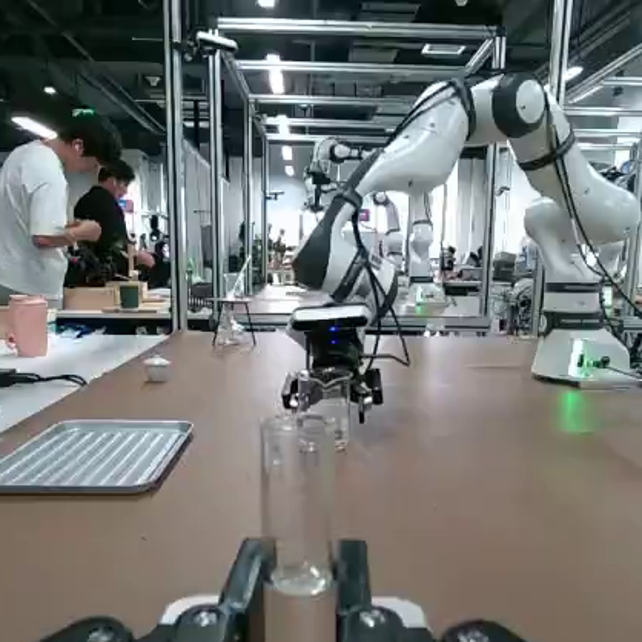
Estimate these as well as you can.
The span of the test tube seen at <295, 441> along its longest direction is 4.3 cm.
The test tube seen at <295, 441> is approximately 1.6 cm in width.
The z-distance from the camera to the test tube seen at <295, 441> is 13.8 cm.
